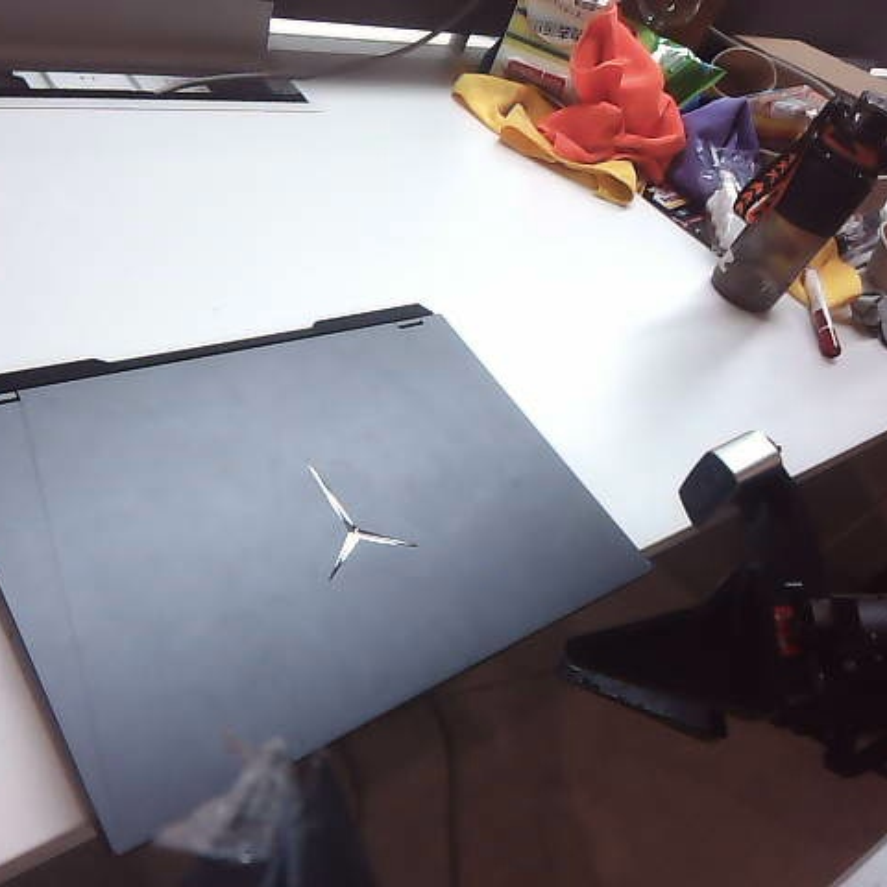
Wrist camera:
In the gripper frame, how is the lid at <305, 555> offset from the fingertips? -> Move the gripper 3.2 centimeters left, 19.5 centimeters down and 30.7 centimeters forward.
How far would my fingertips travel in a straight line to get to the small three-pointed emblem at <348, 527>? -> I estimate 38.6 centimeters.
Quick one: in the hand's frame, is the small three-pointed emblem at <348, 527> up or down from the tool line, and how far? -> The gripper should go 19.5 centimeters down.
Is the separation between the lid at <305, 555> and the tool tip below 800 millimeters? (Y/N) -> Y
